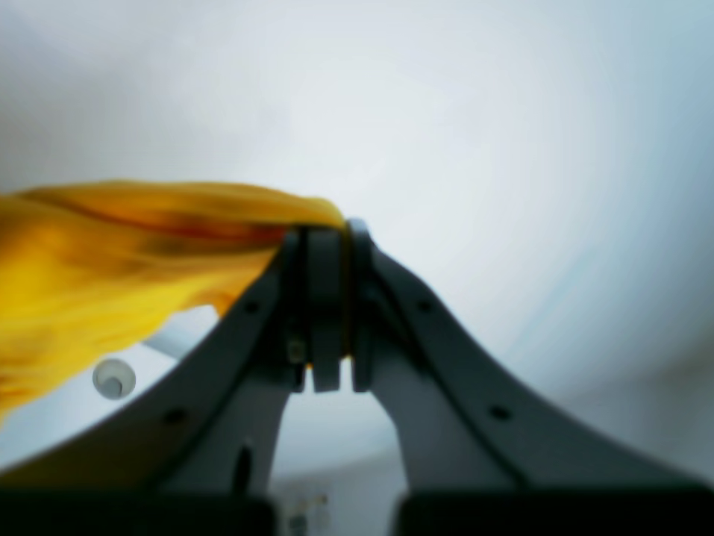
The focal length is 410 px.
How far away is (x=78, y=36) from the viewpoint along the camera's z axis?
0.376 m

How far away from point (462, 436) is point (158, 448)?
0.134 ft

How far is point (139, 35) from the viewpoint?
383 mm

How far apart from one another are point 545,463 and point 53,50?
512 mm

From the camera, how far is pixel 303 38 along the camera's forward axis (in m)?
0.407

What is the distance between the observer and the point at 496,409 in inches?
2.34

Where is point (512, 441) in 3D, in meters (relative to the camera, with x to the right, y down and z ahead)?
(0.020, 0.022, 0.053)

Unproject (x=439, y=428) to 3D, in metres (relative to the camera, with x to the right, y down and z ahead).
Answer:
(0.013, 0.026, 0.066)

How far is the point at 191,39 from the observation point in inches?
15.42

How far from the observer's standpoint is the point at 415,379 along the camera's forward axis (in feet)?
0.242

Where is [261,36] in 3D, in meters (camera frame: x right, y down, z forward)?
(-0.095, -0.229, 0.401)

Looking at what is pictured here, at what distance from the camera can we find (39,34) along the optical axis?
370 mm

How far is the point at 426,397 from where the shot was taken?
0.228ft

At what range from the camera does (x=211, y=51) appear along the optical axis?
0.400 meters
